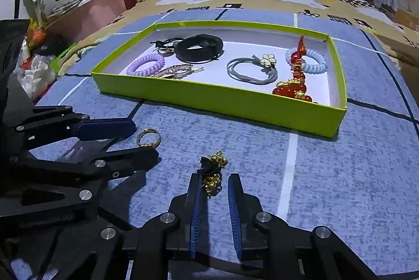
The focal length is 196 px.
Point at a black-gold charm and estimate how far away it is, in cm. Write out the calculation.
Location: (212, 172)
Edges: (206, 193), (215, 153)
Size in pixels = sqrt((215 - 206)^2 + (193 - 153)^2) = 41 px
Actual size: about 2.9 cm
Distance from the camera = focal length * actual size / size in pixels = 196 * 2.9 / 41 = 13.9 cm
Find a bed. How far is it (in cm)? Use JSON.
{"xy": [357, 172], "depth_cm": 11.8}
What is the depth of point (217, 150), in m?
0.149
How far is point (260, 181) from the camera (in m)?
0.128
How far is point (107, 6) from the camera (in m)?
0.851
